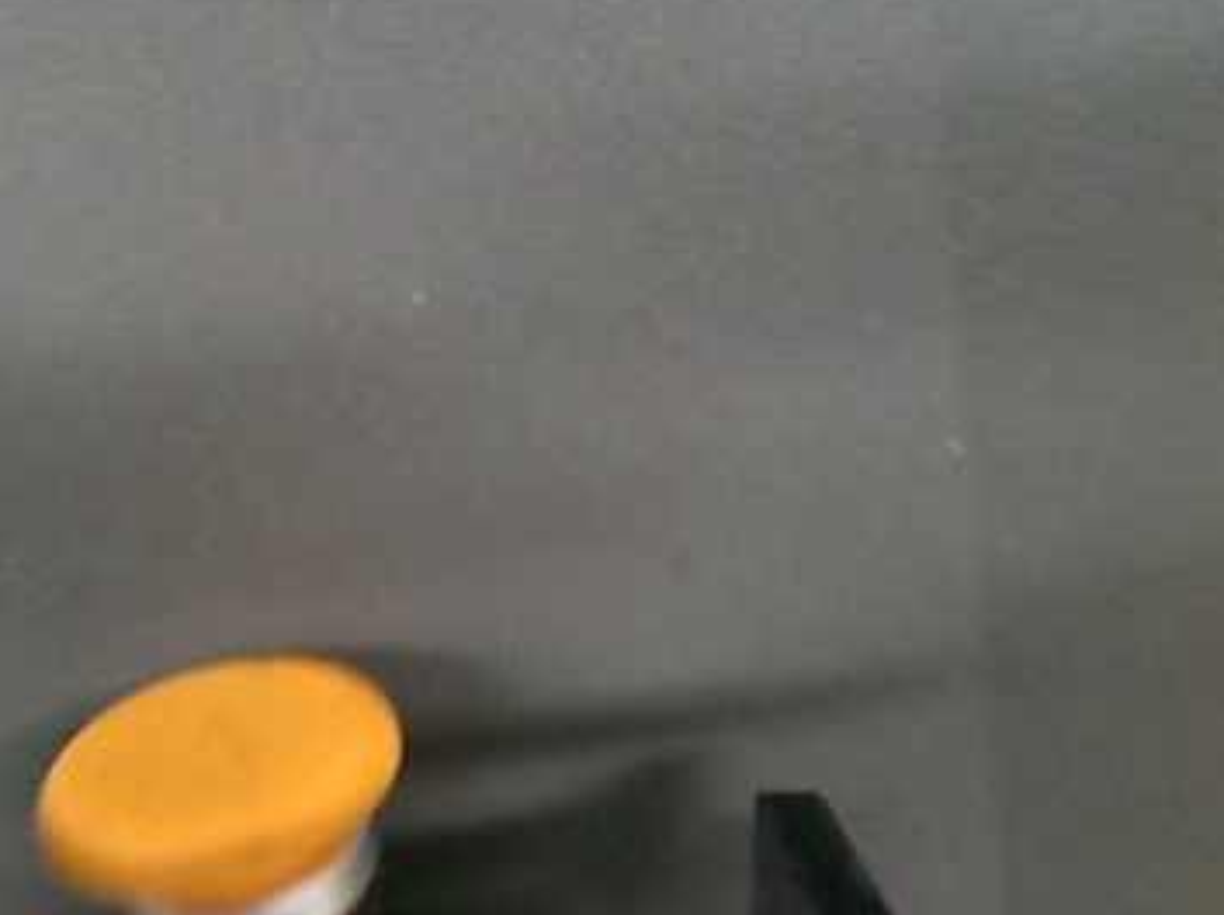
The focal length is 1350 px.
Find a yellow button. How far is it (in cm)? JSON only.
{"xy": [230, 778], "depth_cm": 14.5}
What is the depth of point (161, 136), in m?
0.149
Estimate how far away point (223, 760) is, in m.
0.148
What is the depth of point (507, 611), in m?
0.161
